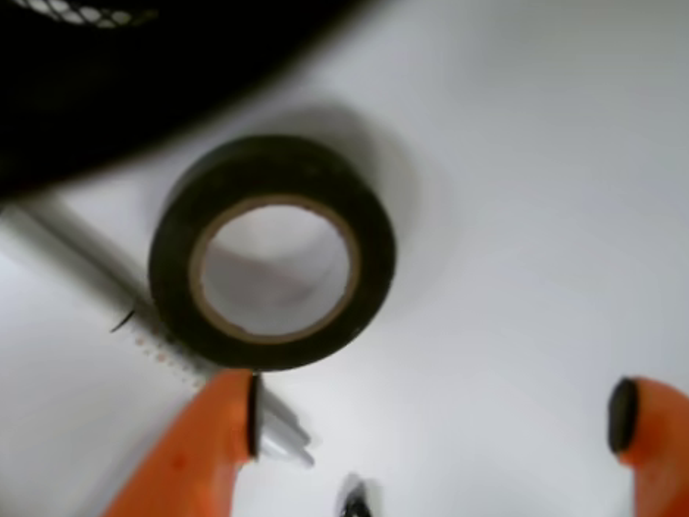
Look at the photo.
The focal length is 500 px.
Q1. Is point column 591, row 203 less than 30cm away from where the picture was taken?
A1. yes

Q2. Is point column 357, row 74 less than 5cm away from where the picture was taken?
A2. no

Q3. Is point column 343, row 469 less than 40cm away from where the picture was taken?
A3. yes

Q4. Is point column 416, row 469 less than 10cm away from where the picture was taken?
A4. no

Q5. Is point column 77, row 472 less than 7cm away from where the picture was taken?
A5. no

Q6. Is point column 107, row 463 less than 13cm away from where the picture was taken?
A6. no

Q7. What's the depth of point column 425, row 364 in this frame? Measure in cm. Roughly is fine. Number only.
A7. 17

